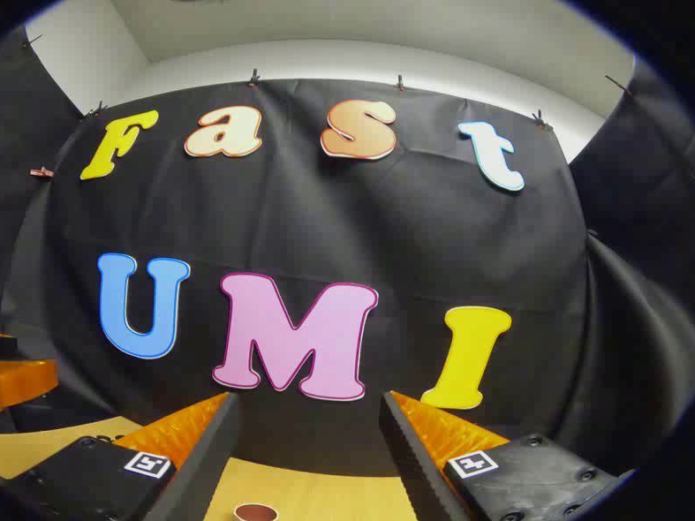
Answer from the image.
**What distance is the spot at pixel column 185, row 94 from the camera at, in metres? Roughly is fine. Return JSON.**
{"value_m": 0.72}

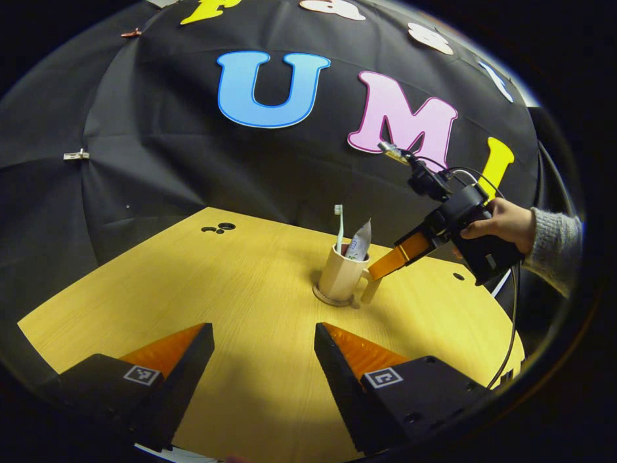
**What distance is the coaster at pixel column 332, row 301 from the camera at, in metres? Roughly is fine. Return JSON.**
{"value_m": 0.38}

